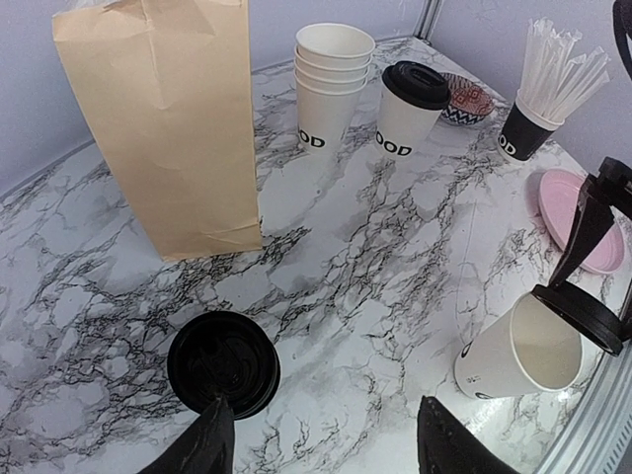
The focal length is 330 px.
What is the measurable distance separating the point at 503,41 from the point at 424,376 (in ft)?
2.387

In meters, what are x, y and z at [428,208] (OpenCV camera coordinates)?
(0.136, -0.045, 0.413)

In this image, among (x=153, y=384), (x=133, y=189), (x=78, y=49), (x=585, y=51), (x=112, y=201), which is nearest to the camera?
(x=78, y=49)

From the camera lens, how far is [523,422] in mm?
284

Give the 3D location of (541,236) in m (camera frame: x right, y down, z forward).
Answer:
(0.321, -0.010, 0.416)

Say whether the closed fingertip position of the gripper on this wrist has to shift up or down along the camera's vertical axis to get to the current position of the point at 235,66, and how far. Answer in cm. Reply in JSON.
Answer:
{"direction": "up", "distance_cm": 15.4}

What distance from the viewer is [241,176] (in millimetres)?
250

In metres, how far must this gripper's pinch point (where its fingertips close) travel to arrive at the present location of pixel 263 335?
0.177

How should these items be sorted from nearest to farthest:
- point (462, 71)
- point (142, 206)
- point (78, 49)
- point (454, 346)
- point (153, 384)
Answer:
1. point (78, 49)
2. point (142, 206)
3. point (153, 384)
4. point (454, 346)
5. point (462, 71)

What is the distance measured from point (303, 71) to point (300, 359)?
0.297m

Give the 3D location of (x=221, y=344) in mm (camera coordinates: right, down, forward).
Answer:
(-87, 86, 269)

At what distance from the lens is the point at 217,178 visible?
0.243 metres

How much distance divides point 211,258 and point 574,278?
486mm

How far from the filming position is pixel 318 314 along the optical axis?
0.329m

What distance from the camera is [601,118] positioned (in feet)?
1.584

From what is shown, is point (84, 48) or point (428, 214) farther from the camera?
point (428, 214)

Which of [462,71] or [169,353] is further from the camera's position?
[462,71]

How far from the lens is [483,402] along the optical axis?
0.295 m

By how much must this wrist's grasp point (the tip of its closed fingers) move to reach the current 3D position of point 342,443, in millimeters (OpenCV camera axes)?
(17, 130, 174)

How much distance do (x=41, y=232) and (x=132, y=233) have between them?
0.149 meters

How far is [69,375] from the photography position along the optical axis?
25.9 centimetres

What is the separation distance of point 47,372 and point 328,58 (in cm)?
44.3

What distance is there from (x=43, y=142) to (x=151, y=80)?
402 mm

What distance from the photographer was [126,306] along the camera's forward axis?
12.07 inches

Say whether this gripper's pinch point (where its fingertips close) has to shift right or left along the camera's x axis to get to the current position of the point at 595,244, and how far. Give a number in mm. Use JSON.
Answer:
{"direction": "right", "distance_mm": 168}

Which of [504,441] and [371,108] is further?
[371,108]

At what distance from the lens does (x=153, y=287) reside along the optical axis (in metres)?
0.321
